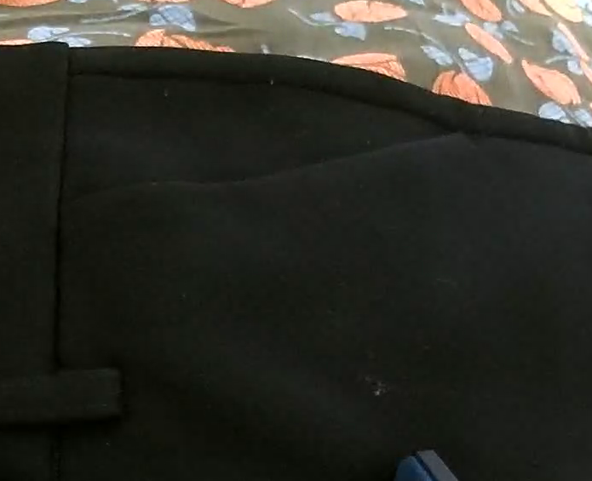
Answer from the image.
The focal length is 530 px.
| the spot at pixel 34,319 range from camera | 9.7 cm. |
| the spot at pixel 536,231 distance from lens | 15.1 cm. |
| camera range to the spot at pixel 3,237 | 10.6 cm. |
| Euclidean the spot at pixel 233,376–the spot at pixel 217,360 | 0.5 cm. |
| viewer distance to the spot at pixel 217,360 | 10.1 cm. |
| excess range of the spot at pixel 576,151 relative to the spot at pixel 233,376 | 9.1 cm. |
| depth of the spot at pixel 255,401 | 9.8 cm. |
